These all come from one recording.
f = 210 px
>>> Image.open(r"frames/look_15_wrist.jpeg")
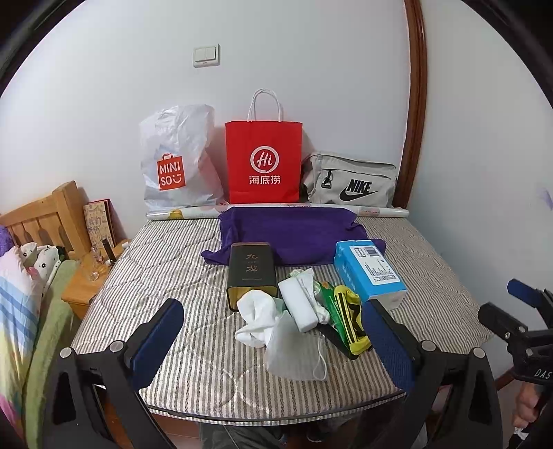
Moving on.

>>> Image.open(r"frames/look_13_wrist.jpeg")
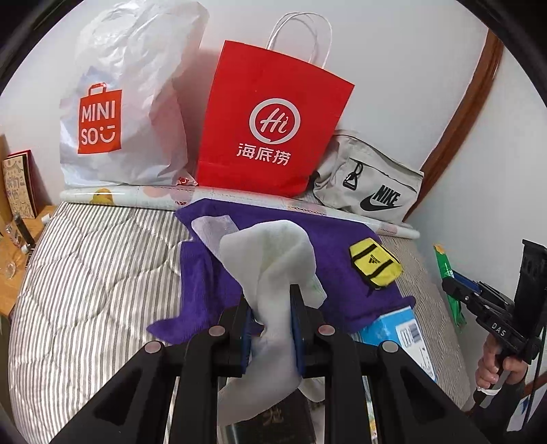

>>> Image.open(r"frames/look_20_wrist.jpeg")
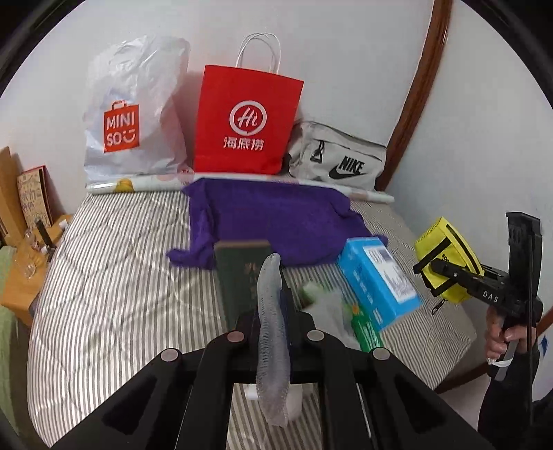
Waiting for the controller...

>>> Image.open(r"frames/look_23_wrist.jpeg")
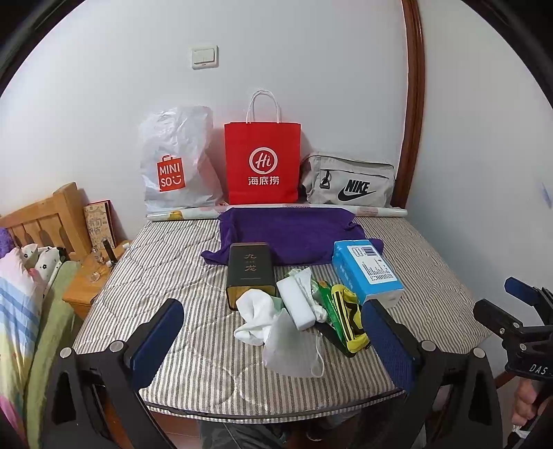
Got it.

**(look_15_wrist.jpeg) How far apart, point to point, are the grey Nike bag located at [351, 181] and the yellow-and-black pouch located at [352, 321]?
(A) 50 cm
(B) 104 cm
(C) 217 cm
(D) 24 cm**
A

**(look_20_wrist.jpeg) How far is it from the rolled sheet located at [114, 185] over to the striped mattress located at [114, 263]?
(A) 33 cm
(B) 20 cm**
B

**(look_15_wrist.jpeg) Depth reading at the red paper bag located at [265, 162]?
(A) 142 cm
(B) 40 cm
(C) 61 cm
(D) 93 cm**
C

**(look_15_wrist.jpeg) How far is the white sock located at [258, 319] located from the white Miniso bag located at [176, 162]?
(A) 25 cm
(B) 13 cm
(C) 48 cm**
C

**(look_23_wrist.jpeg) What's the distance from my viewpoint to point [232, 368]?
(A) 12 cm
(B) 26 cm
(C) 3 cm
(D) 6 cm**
B

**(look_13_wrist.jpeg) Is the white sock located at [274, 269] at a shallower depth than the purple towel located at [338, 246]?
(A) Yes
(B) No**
A

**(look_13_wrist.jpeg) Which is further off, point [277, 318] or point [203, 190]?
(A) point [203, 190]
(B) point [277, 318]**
A

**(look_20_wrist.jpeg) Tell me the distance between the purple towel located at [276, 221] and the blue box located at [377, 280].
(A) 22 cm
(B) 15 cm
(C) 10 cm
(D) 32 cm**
A

